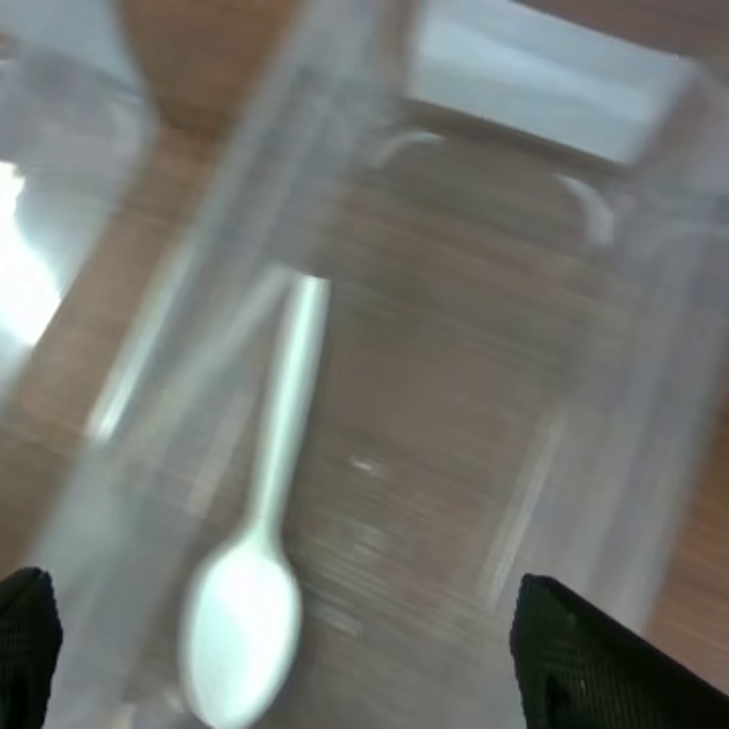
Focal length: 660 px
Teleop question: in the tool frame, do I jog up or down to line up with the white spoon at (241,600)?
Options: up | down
down
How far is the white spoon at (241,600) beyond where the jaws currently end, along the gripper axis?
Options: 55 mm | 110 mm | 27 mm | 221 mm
110 mm
